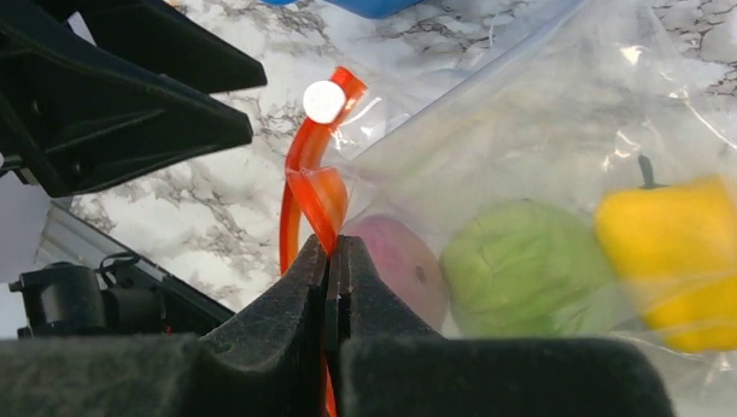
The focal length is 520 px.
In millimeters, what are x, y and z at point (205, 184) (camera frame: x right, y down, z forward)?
(-178, -26, 567)

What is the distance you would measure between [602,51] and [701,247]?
153 millimetres

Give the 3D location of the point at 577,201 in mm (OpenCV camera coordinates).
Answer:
(139, -5, 351)

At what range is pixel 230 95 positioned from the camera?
561 millimetres

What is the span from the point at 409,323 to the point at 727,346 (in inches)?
11.21

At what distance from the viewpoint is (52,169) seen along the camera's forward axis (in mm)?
205

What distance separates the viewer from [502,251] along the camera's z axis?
29.0 centimetres

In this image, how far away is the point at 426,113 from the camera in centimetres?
41.5

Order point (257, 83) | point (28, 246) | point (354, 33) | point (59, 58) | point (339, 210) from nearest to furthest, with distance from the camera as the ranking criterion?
point (339, 210) < point (59, 58) < point (257, 83) < point (354, 33) < point (28, 246)

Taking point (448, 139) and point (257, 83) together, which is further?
point (448, 139)

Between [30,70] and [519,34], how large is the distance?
0.327 metres

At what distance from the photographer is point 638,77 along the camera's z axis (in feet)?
1.122

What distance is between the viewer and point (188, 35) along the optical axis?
23.6cm

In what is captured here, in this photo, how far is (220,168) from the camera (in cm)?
55.8

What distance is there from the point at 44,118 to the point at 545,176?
0.299 metres

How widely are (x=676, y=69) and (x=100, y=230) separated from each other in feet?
2.126

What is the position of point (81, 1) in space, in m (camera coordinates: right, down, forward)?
(-0.128, -0.092, 0.224)

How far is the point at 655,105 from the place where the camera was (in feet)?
1.100

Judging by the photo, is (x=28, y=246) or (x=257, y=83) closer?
(x=257, y=83)

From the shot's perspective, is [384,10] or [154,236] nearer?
[384,10]

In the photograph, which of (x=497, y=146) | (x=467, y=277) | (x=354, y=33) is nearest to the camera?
(x=467, y=277)

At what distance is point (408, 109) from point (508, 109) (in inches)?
3.50

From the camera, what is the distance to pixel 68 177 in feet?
0.692
